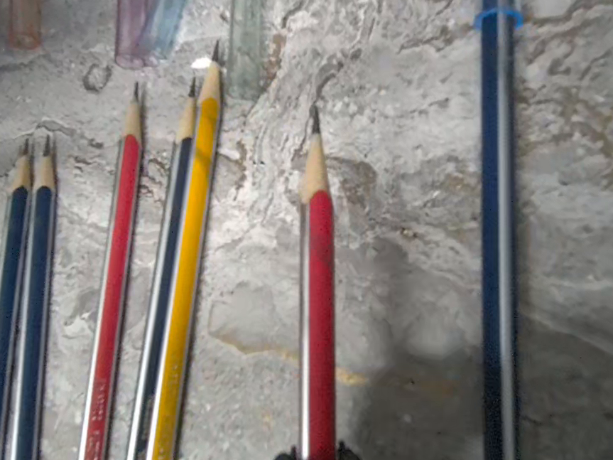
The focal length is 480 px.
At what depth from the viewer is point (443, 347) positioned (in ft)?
0.353

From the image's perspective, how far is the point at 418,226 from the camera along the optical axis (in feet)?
0.374

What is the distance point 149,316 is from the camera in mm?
142

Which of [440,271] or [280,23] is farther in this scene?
[280,23]

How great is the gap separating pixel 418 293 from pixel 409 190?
2.4 centimetres

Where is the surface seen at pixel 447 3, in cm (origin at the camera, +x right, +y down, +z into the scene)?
(3.6, -5.4, 11.9)

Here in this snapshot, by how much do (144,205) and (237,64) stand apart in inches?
2.04

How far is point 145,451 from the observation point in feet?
0.447

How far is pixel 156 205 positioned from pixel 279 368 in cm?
6.5

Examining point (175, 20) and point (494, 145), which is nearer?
point (494, 145)

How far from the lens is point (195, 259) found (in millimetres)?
141

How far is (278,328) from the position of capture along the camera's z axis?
0.128 metres

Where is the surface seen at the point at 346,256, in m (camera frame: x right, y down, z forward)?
(0.011, 0.006, 0.122)

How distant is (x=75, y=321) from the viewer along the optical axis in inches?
6.46

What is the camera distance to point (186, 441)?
13.6cm

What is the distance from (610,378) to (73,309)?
156 mm

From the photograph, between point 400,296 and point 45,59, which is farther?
point 45,59
